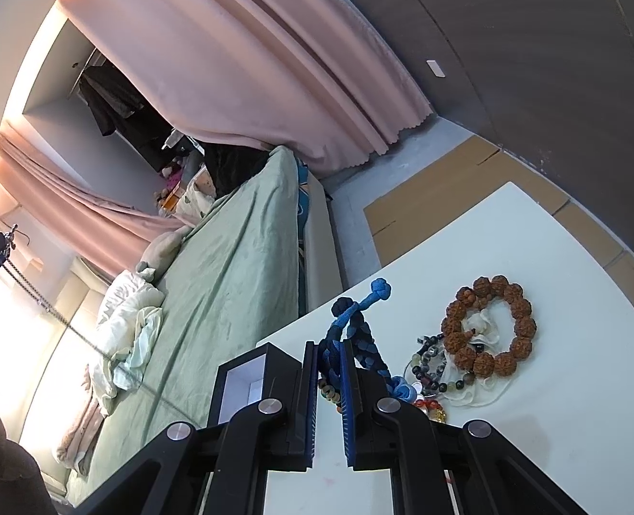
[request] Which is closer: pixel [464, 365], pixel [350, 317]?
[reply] pixel [350, 317]
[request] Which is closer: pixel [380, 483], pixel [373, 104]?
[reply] pixel [380, 483]
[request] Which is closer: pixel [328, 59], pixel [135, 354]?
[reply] pixel [135, 354]
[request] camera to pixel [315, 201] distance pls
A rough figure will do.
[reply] 53 inches
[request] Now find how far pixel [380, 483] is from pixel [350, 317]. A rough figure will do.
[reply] 7 inches
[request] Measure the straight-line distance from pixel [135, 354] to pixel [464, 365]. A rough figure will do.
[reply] 42 inches
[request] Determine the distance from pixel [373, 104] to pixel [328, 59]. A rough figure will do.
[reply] 14 inches
